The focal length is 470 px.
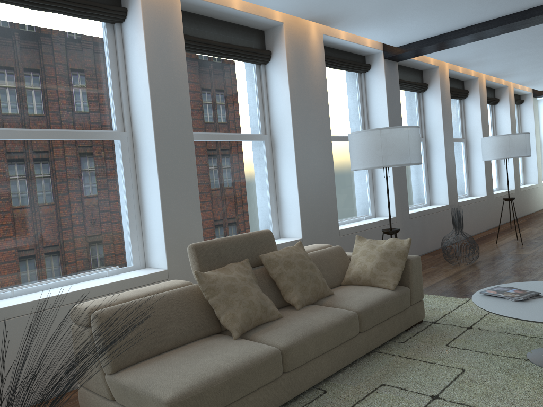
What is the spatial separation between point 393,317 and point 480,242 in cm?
503

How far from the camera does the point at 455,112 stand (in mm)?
9246

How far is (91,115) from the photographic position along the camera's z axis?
3.82 meters

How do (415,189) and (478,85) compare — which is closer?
(415,189)

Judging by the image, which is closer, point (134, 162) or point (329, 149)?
point (134, 162)

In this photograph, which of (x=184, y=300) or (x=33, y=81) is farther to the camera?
(x=33, y=81)

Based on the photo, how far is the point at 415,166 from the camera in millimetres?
7863

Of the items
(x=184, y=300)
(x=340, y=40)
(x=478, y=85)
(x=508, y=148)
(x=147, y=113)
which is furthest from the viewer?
(x=478, y=85)

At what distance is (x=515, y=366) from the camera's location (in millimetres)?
2950

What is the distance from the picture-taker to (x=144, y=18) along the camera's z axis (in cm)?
378

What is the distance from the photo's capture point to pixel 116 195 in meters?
3.91

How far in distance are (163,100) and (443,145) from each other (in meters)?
5.56

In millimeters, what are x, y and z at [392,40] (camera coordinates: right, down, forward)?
(1547, -2098, 6031)

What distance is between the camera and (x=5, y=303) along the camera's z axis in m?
3.07

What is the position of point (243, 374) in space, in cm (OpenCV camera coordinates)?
(-14, 89, 244)

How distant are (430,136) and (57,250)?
6457 mm

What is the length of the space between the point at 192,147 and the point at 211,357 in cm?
206

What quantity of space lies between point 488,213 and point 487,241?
160 centimetres

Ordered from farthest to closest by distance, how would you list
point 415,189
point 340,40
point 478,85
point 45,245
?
point 478,85 → point 415,189 → point 340,40 → point 45,245

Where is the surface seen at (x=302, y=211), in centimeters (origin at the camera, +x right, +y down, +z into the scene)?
(34, 8, 514)

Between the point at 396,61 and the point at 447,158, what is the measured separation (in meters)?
2.12

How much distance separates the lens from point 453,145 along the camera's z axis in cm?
820

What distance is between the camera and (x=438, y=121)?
7.96 m
